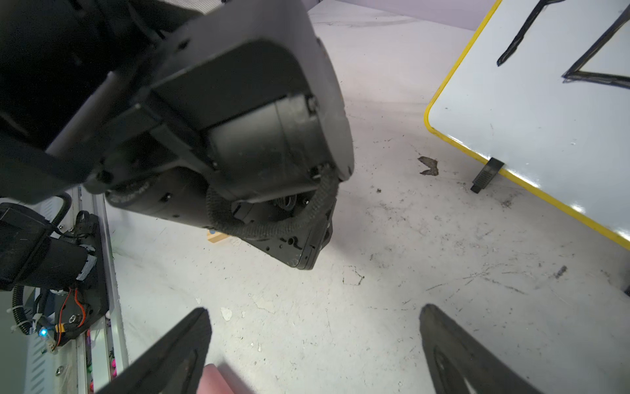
Are the gripper fingertips closer than 19 centimeters to the whiteboard @ (552,126)? Format: JSON
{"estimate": false}
